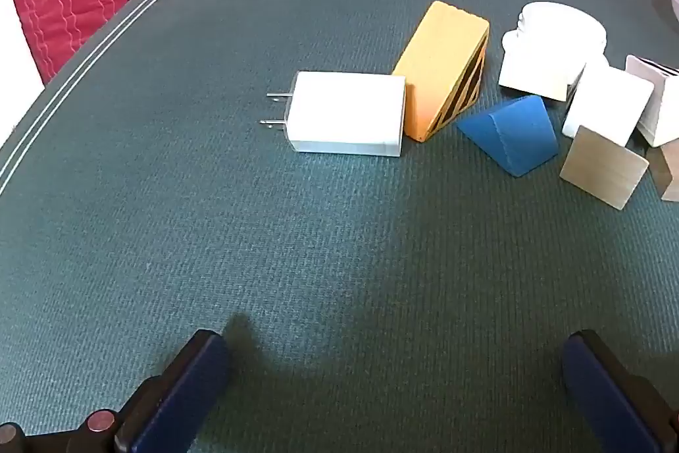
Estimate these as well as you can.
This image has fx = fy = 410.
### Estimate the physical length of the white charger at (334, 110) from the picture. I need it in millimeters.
42 mm.

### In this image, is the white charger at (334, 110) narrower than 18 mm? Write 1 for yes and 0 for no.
0

